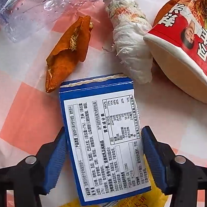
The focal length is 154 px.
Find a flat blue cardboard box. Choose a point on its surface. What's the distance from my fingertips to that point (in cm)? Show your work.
Where the fingertips would meet: at (105, 132), depth ≈ 13.1 cm
Flat blue cardboard box: at (106, 139), depth ≈ 10.9 cm
Forward = object depth − fingertip depth = 10.9 − 13.1 = -2.2 cm
Right of the fingertips ≈ 0.1 cm
Down from the fingertips ≈ 0.0 cm
Total distance = √(forward² + right² + down²) = √((-2.2)² + 0.1² + 0.0²) = 2.2 cm
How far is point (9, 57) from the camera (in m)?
0.12
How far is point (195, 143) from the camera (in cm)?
14.1
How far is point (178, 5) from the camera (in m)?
0.10
